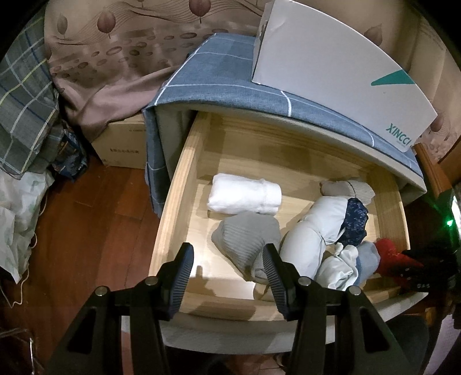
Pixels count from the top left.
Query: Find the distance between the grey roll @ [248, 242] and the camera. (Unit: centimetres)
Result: 19.2 centimetres
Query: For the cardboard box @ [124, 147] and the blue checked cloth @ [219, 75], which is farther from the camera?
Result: the cardboard box
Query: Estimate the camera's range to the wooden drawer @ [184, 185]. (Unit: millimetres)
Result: 181 millimetres
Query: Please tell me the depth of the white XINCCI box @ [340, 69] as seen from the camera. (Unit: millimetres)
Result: 125 millimetres
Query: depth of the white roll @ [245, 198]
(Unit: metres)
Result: 0.214 metres
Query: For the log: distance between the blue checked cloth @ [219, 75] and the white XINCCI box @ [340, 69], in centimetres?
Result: 14.1 centimetres
